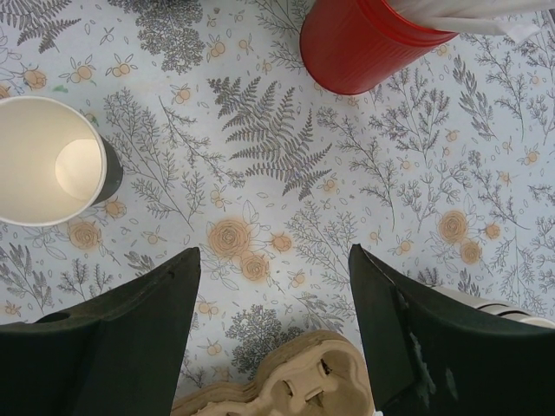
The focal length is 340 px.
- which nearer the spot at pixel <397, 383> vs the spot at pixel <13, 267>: the spot at pixel <397, 383>
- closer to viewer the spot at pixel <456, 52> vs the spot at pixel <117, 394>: the spot at pixel <117, 394>
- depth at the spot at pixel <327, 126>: 37.0 cm
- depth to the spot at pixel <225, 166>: 35.3 cm
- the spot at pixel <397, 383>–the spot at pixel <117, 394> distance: 7.0 cm
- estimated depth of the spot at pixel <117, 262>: 33.9 cm
